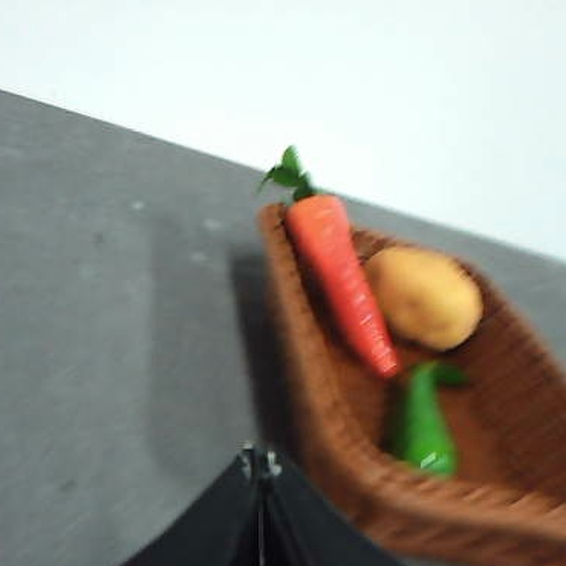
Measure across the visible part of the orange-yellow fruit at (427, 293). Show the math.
Real size ≈ 7.8 cm
Edges: (407, 246), (451, 347)
Apparent size = sqrt((451 - 407)^2 + (347 - 246)^2) = 110 px
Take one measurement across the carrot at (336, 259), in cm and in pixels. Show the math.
Real size ≈ 17.3 cm
Edges: (284, 155), (394, 374)
Apparent size = sqrt((394 - 284)^2 + (374 - 155)^2) = 245 px
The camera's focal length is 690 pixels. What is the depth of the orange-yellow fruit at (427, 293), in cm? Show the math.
Distance from the camera = focal length * real size / apparent size = 690 * 7.8 / 110 = 48.9 cm
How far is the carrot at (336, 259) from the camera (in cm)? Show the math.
Distance from the camera = focal length * real size / apparent size = 690 * 17.3 / 245 = 48.7 cm
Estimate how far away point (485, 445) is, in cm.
42.7
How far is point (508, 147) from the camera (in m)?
0.822
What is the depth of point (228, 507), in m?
0.104
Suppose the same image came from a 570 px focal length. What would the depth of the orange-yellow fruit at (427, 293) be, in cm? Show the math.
Distance from the camera = focal length * real size / apparent size = 570 * 7.8 / 110 = 40.4 cm
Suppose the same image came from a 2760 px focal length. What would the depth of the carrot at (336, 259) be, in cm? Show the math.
Distance from the camera = focal length * real size / apparent size = 2760 * 17.3 / 245 = 194.9 cm
